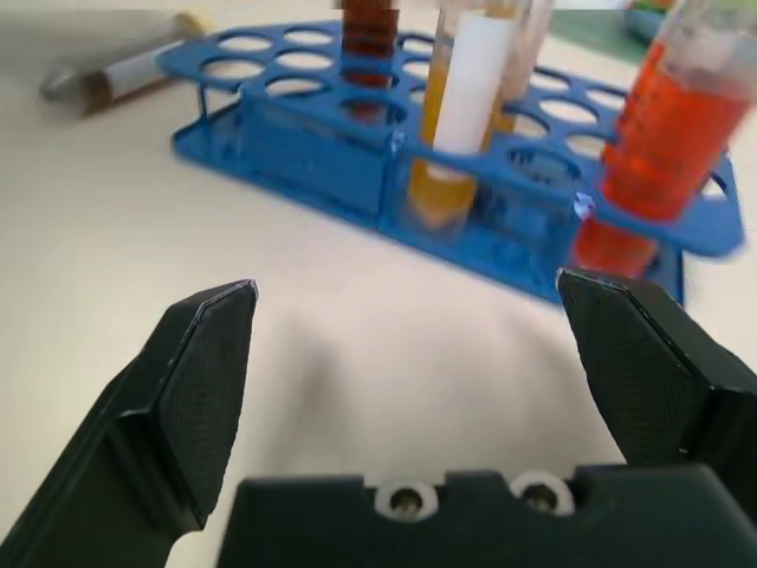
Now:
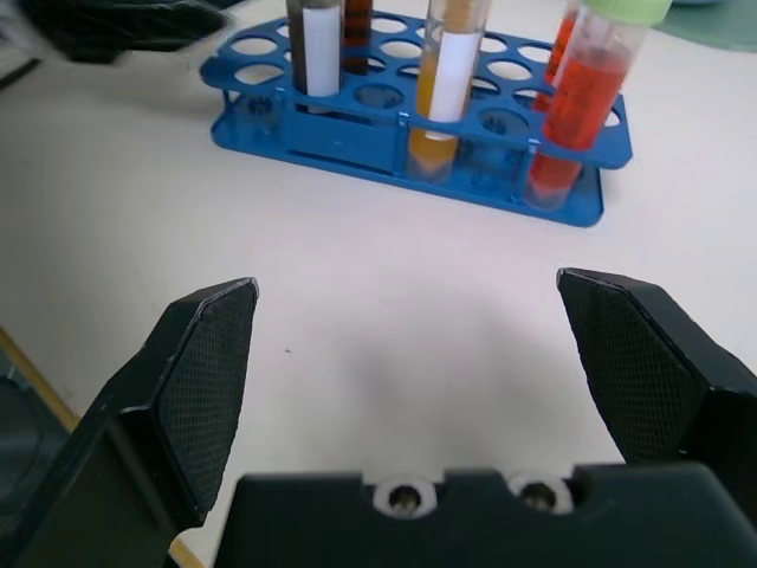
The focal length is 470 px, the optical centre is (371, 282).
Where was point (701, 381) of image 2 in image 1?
on the gripper
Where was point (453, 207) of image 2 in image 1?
[457, 279]
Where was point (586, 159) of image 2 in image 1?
[665, 236]
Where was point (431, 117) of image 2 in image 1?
[436, 144]
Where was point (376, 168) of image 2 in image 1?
[358, 209]
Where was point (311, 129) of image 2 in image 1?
[277, 145]
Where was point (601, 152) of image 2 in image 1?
[691, 228]
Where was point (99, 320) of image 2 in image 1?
out of view
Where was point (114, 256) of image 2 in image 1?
out of view
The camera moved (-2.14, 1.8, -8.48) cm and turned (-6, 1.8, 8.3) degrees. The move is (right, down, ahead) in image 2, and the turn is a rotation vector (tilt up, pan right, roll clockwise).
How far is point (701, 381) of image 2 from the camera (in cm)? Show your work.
Same point in image 1: it moves with the camera, so can't triangulate
Depth by eye ~ 6.1 cm
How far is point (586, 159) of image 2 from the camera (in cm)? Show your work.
Same point in image 1: (665, 236)
Lens distortion: small
Without the rotation = (665, 236) rotated by (6, -1.8, -8.3) degrees = (637, 146)
Shift in x = 637 - 586 = 51 px
Pixels from centre = 637 - 371 = 266 px
Depth = (focal length * move right - pixels from centre * move ahead) / shift = (470 * (-2.14) - 266 * (-8.48)) / 51 = (-1005.8 - (-2255.68)) / 51 = 1249.88 / 51 = 24.5 cm
